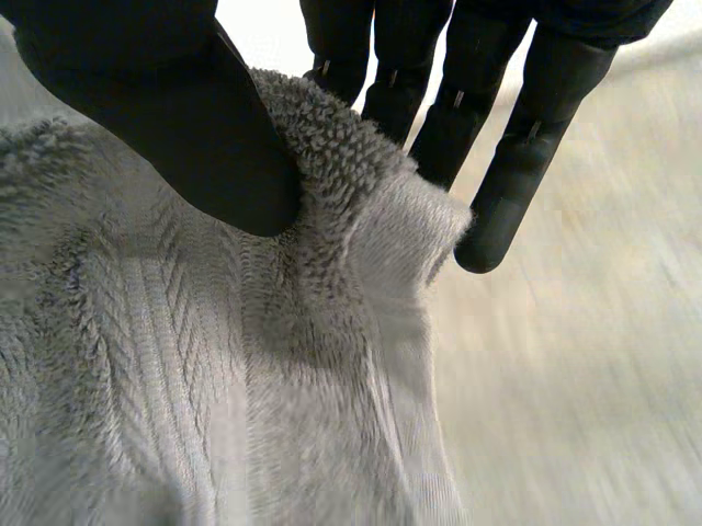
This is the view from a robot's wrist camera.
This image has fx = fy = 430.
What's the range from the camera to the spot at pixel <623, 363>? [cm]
About 53.0 cm from the camera.
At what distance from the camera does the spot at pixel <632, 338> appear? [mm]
Approximately 541 mm.
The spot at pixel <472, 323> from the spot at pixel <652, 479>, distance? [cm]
The distance is about 26.1 cm.
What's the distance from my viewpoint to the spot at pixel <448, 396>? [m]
Estimated at 0.576 m.
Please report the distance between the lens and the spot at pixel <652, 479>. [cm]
Its depth is about 46.5 cm.
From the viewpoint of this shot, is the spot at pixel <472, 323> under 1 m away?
Yep
